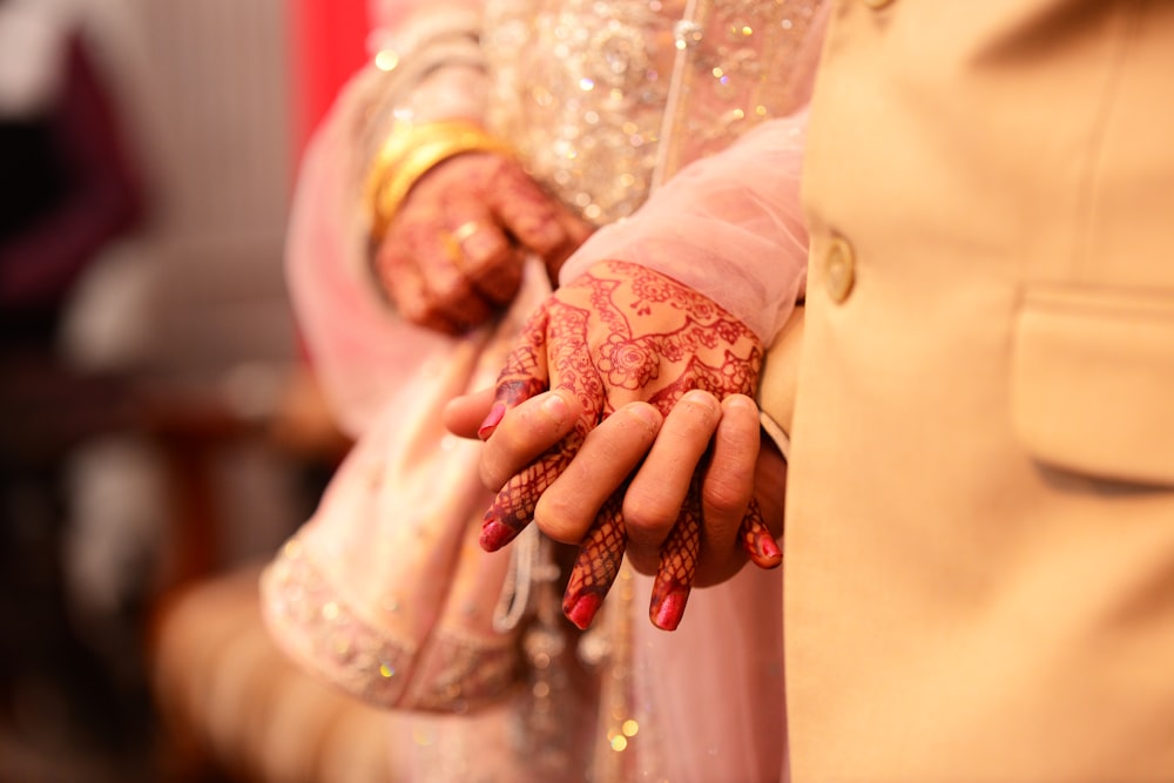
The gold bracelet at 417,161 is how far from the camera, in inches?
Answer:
The depth is 29.0 in.
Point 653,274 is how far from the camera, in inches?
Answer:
The depth is 23.4 in.
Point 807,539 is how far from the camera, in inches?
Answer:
The depth is 21.8 in.
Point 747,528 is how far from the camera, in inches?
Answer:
The depth is 22.2 in.
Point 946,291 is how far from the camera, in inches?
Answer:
The depth is 20.1 in.
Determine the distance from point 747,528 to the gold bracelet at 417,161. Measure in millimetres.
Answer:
Best guess: 271 mm.
